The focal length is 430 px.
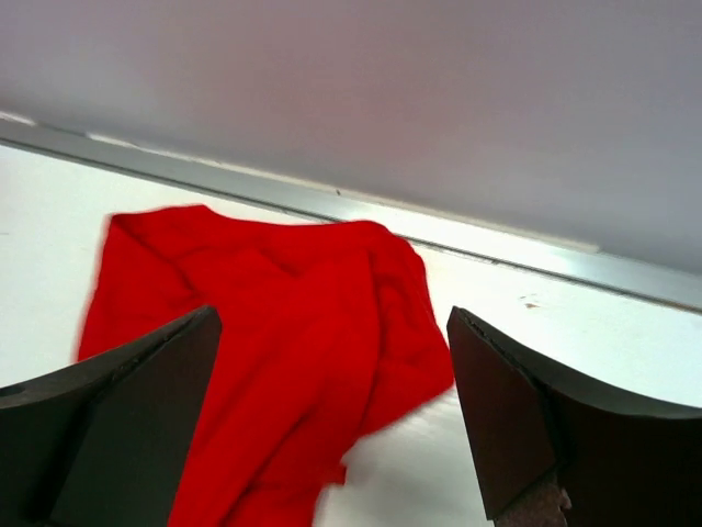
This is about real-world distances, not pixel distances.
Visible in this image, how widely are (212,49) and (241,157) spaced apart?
109 mm

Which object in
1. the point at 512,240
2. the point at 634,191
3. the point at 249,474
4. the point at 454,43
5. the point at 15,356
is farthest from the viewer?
the point at 15,356

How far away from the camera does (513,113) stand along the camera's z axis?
0.21 metres

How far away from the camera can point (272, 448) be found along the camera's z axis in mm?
263

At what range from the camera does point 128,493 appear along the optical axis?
0.09m

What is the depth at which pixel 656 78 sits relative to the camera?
6.62 inches

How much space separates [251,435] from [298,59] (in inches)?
8.69

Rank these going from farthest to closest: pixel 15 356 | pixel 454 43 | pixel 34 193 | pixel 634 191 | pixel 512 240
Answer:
pixel 34 193, pixel 15 356, pixel 512 240, pixel 634 191, pixel 454 43

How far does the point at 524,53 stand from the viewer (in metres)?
0.18

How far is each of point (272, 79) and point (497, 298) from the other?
0.19 m

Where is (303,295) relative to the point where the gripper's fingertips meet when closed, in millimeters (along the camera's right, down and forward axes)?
(-26, 1, 144)

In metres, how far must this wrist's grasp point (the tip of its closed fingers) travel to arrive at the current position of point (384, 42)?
0.13

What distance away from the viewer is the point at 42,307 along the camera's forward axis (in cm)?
35.0

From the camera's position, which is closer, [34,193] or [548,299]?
[548,299]

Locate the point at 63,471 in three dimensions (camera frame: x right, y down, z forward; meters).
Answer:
(-0.047, 0.033, 0.069)

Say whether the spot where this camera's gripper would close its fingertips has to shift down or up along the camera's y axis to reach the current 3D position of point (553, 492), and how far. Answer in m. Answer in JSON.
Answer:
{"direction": "down", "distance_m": 0.022}

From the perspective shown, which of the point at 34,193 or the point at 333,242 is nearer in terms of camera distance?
the point at 333,242

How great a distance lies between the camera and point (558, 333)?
0.27m

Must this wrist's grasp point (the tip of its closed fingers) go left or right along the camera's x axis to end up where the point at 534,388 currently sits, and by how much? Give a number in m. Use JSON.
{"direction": "right", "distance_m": 0.042}

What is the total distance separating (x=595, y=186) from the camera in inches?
9.22

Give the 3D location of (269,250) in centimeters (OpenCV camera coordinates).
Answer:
(-6.0, -1.4, 31.6)

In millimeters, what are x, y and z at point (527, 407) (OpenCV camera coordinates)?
(35, 28, 85)

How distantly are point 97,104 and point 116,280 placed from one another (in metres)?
0.14

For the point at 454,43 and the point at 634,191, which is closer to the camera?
the point at 454,43

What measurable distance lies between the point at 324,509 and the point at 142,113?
0.31 m

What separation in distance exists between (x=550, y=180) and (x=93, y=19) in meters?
0.28

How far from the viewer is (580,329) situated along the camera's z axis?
0.27 metres
